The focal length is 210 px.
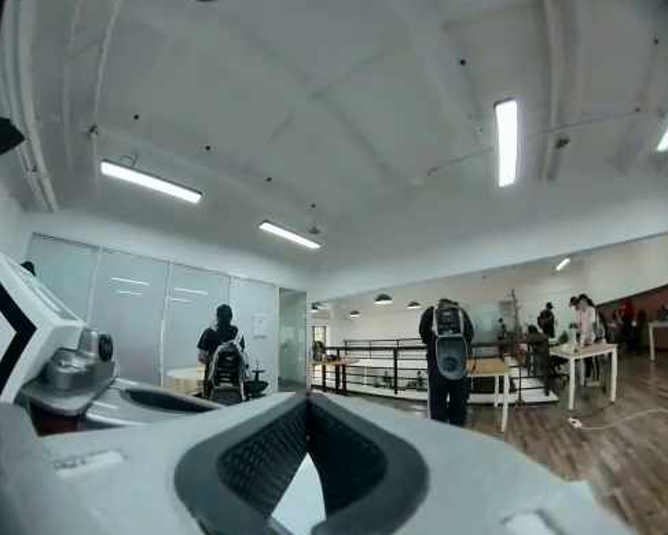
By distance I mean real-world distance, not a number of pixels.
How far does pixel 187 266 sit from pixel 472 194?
506.0cm

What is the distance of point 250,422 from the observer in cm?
5.8

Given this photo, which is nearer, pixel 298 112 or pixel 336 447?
pixel 336 447

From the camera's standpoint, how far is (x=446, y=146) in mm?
2640

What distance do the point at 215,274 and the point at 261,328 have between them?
4.495ft

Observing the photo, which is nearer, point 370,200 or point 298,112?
point 298,112

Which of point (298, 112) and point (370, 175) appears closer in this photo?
point (298, 112)

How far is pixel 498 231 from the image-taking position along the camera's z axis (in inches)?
121.44

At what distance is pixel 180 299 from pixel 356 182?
135.68 inches

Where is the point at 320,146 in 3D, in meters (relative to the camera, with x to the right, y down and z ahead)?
(-0.149, -1.674, 2.689)

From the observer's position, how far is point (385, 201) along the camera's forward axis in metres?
3.924

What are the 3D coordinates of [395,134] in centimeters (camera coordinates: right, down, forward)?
(83.5, -177.2, 253.5)

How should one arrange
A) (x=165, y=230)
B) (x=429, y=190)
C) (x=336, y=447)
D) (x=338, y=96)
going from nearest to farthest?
1. (x=336, y=447)
2. (x=338, y=96)
3. (x=165, y=230)
4. (x=429, y=190)

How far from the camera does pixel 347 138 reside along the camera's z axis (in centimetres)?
259.7

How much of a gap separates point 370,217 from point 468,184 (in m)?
1.998

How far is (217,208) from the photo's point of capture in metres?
3.560

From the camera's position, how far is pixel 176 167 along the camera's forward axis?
2.485 m

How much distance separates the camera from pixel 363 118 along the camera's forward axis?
7.635 ft

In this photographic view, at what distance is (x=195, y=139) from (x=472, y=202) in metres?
4.410

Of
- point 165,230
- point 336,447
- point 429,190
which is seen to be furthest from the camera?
point 429,190

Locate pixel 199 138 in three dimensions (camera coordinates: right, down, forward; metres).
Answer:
(-1.694, -1.757, 2.195)

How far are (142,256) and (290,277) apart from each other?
302.5 cm

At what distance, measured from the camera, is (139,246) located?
94.36 inches
